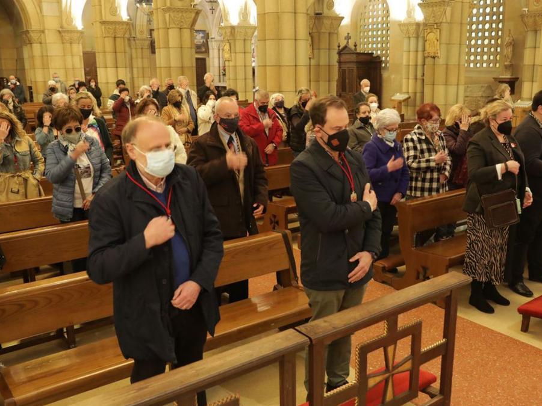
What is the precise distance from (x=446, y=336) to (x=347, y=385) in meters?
0.69

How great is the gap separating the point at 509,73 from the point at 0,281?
16.9 m

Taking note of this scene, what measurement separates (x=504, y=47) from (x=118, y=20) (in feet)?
41.0

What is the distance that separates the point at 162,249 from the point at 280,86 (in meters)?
8.65

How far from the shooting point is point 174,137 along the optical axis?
4300mm

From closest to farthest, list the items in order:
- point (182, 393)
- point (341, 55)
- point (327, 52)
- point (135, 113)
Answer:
point (182, 393) → point (135, 113) → point (327, 52) → point (341, 55)

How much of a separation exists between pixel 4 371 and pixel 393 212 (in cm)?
365

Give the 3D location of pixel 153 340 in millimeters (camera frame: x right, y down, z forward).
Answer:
(-493, 580, 2474)

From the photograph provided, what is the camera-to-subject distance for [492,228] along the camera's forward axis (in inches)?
178

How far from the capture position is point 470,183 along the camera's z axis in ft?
15.0

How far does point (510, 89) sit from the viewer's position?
17798 mm

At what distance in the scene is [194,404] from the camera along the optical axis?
2025 millimetres

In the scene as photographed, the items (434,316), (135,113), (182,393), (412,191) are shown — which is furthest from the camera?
(135,113)

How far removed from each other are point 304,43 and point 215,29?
21.3 metres

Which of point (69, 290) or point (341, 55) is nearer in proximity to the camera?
point (69, 290)

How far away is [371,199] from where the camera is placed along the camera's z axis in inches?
121

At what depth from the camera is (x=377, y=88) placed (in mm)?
20926

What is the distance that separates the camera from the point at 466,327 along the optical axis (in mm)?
4427

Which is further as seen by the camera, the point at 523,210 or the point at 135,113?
the point at 135,113

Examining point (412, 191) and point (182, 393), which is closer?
point (182, 393)

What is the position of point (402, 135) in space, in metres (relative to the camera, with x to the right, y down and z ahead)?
(2.17, -1.11, 9.46)

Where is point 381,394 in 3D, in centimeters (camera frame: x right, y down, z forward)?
(54, 94, 283)

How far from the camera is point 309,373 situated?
233cm
